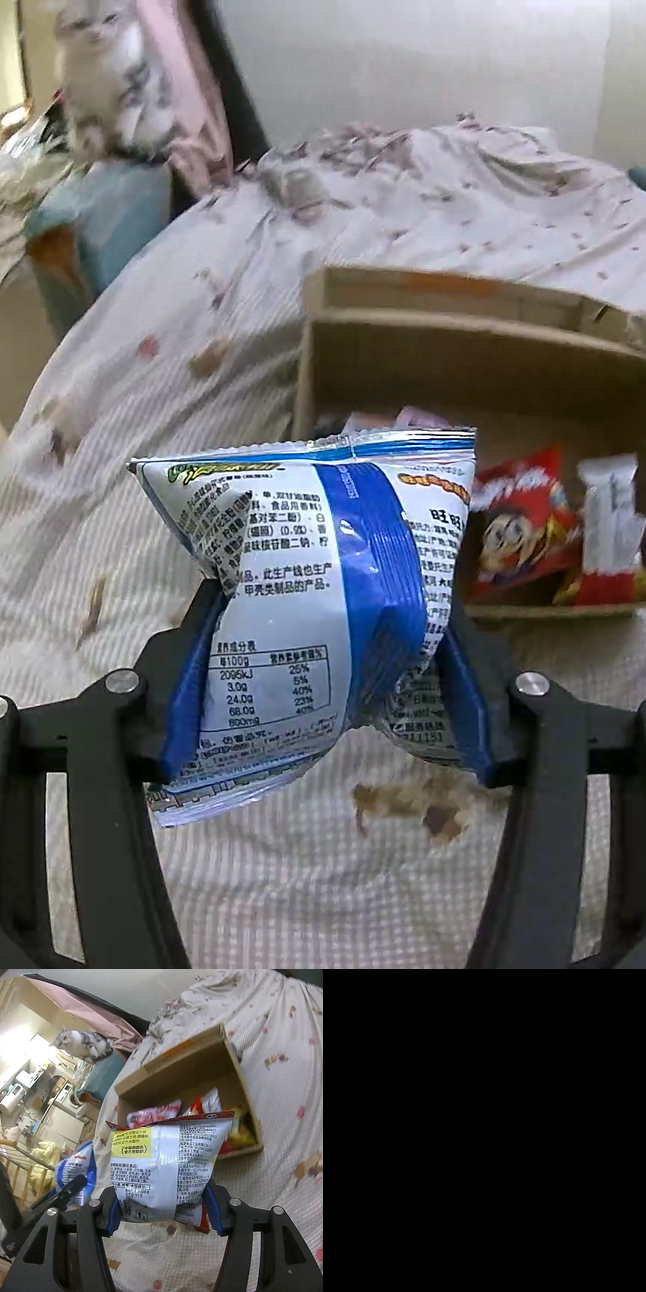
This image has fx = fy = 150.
[request] Guess how far the silver-backed snack bag at x=168, y=1165 is from the lens. Give it in inches. No need to be exact. Digits only.
[reply] 3
[request] does the spot at x=208, y=1078 sit closer to the lens than the spot at x=152, y=1019 does
[reply] Yes.
[request] camera to the spot at x=86, y=1126 distance pls
Give it in inches. No need to be exact. Digits only.
[reply] 102
